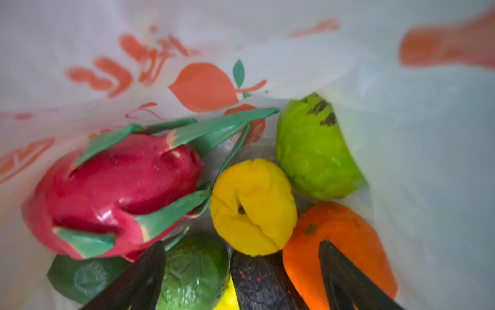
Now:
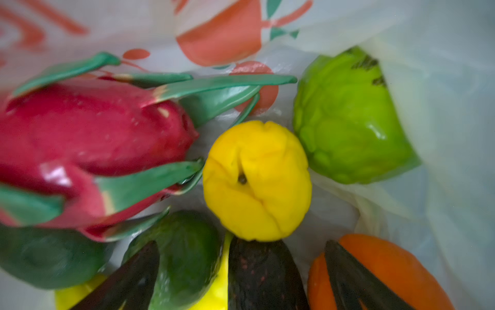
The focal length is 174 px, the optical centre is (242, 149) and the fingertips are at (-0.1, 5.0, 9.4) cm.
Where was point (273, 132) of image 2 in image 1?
[260, 171]
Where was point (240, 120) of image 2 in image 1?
[236, 151]
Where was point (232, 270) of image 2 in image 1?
[236, 283]
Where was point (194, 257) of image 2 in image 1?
[208, 275]
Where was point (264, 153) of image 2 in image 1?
[255, 188]
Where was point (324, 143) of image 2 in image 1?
[298, 169]
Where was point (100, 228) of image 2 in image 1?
[137, 252]
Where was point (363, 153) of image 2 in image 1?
[326, 175]
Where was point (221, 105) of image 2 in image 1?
[220, 137]
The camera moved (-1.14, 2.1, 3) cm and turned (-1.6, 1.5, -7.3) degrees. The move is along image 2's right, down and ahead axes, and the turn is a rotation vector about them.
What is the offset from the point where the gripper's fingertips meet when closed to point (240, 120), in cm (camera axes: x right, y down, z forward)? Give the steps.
Same point in image 1: (236, 151)
Lens distortion: small, but non-square pixels can throw off triangulation
Depth by eye ≈ 14.1 cm
Right of the camera ≈ -0.1 cm
Down from the camera ≈ -2.2 cm
Offset = (right, down, depth) − fingertips = (-0.1, -2.2, 14.1) − (-0.1, 5.0, 9.4) = (0.0, -7.2, 4.7) cm
Would closing now pinch that exact spot? no
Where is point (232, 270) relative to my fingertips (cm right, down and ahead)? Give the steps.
Same point in image 1: (236, 283)
Lens distortion: small, but non-square pixels can throw off triangulation
Depth by eye ≈ 10.3 cm
Right of the camera ≈ -0.5 cm
Down from the camera ≈ 6.7 cm
Offset = (right, down, depth) − fingertips = (-0.5, 6.7, 10.3) − (-0.1, 5.0, 9.4) = (-0.4, 1.7, 0.9) cm
Would closing now pinch that exact spot? no
